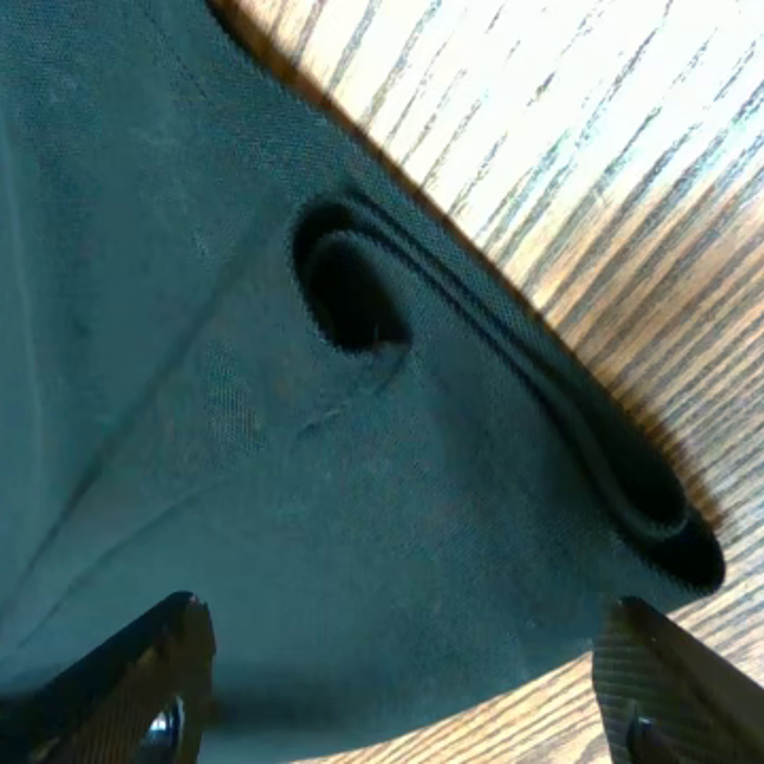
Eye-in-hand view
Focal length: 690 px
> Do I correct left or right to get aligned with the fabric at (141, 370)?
Left
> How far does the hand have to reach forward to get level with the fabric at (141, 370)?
0.095m
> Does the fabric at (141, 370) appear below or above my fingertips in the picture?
Above
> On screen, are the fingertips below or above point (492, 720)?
Above
